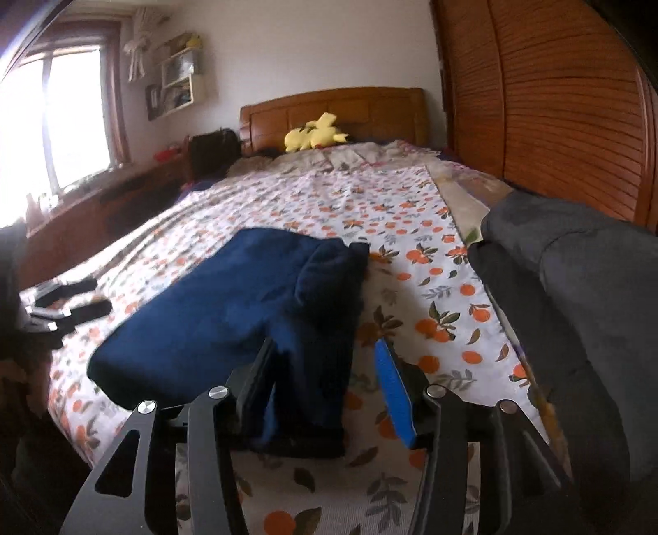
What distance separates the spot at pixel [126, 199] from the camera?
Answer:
1.21 m
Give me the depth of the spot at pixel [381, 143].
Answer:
1.53 m
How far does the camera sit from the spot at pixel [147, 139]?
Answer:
1.61 m
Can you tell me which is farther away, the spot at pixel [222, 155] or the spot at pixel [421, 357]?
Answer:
The spot at pixel [222, 155]
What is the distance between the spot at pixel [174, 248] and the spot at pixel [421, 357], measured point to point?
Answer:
0.62 m
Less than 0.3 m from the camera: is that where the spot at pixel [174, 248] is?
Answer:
No
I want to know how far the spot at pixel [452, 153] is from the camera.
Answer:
1.28 m
